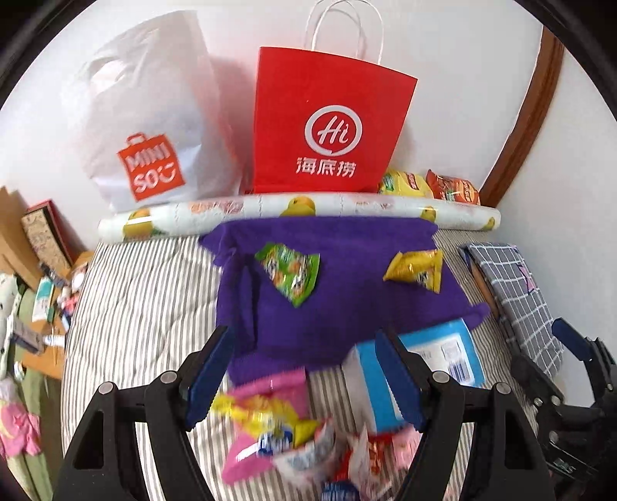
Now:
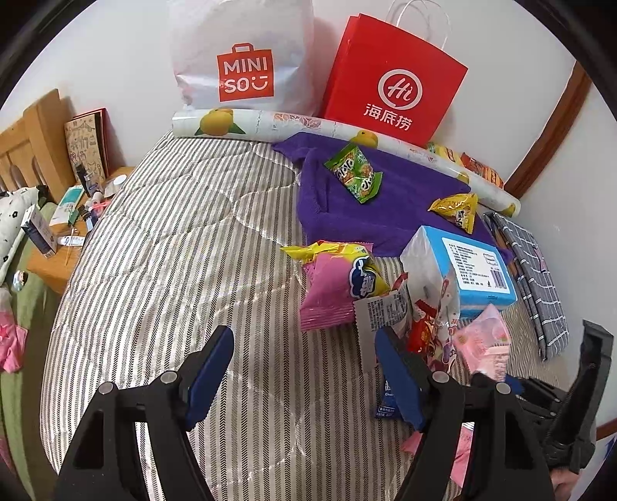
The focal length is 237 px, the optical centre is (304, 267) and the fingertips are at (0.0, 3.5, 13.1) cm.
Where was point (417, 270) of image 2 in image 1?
[355, 391]
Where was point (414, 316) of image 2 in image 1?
[346, 446]
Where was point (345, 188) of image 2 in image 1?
[277, 291]
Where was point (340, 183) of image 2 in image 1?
[271, 283]
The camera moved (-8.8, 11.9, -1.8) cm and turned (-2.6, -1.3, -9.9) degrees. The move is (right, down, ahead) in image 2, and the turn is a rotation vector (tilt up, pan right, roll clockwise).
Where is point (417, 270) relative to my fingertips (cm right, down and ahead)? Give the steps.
Match in image 1: (355, 391)
Lens distortion: too large to triangulate
Estimated depth ≈ 23.6 cm
Right of the camera ≈ 12.2 cm
Down from the camera ≈ 0.3 cm
From the fingertips = (right, down, depth) - fingertips = (12.2, 0.3, 23.6) - (0.0, 3.5, 13.1) = (12.2, -3.2, 10.5) cm
If I closed now, would that point be between the fingertips? no
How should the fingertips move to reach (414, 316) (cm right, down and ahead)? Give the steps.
Match in image 1: (346, 446)
Lens distortion: too large to triangulate
Estimated depth ≈ 20.1 cm
Right of the camera ≈ 10.2 cm
Down from the camera ≈ 4.6 cm
From the fingertips = (right, down, depth) - fingertips = (10.2, 4.6, 20.1) - (0.0, 3.5, 13.1) = (10.2, 1.1, 7.0) cm
If I closed now, would that point be between the fingertips? no
